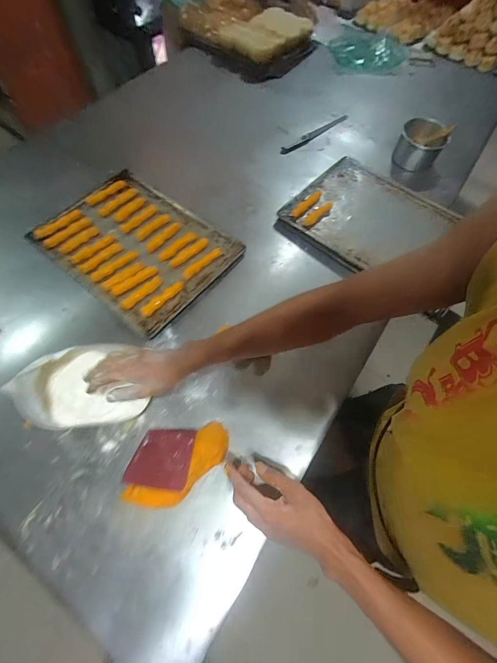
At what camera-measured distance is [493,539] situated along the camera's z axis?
21.0cm

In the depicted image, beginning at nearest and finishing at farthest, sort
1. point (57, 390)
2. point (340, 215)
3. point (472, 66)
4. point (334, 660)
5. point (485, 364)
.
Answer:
1. point (485, 364)
2. point (57, 390)
3. point (340, 215)
4. point (472, 66)
5. point (334, 660)

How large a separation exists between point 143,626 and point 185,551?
100 mm

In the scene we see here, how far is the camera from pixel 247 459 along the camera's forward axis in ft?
1.686

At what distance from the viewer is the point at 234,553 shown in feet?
1.475

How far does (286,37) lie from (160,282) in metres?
1.076

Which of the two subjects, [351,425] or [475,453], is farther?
[351,425]

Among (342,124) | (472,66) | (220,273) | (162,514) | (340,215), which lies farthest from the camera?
(472,66)

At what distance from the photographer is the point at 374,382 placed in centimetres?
148.1

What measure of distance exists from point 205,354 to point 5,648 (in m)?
1.591

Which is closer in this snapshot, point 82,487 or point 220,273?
point 82,487

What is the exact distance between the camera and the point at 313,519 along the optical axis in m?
0.356

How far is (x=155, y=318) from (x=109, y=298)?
0.118 m

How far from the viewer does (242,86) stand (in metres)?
1.176

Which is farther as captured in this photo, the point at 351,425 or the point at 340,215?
the point at 340,215

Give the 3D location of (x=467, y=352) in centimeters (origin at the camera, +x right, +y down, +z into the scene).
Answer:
(18.4, 1.8, 24.1)

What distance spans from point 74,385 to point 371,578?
0.552 metres

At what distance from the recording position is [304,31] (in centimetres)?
108.8

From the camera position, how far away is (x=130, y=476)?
48.0 centimetres

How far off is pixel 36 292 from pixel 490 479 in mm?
804

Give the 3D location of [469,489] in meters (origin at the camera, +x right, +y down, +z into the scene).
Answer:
(0.181, 0.130, 0.235)

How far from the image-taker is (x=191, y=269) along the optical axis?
665 mm

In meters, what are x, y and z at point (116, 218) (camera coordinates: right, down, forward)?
(-0.343, -0.292, 0.746)
